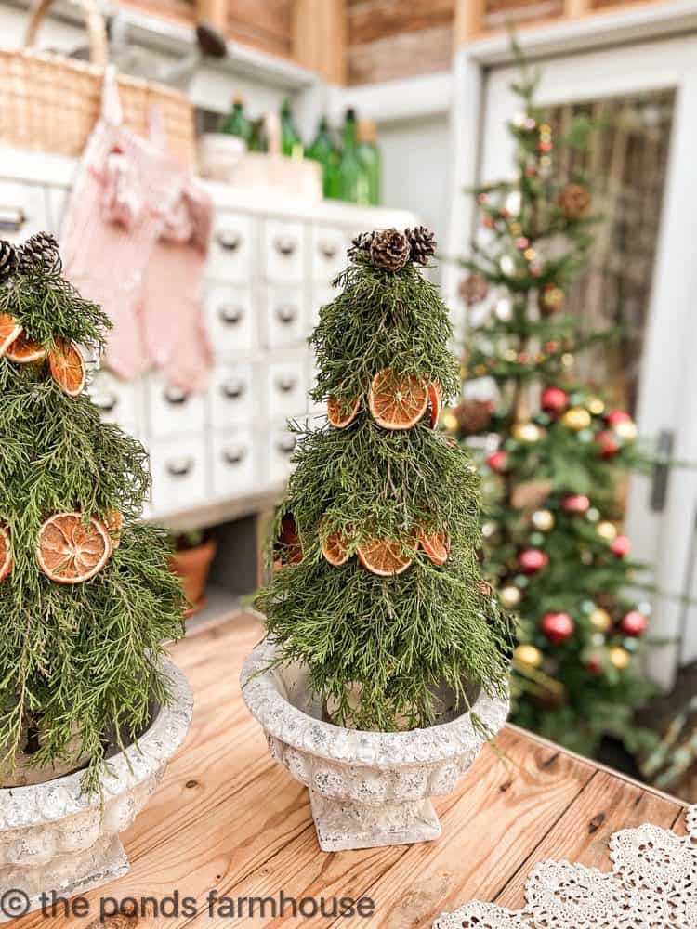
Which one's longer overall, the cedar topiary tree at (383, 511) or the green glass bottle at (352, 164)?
the cedar topiary tree
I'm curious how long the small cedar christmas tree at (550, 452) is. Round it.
4 ft
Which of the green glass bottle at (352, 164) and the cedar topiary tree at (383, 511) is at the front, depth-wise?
the cedar topiary tree
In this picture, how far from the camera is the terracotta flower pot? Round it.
7 ft
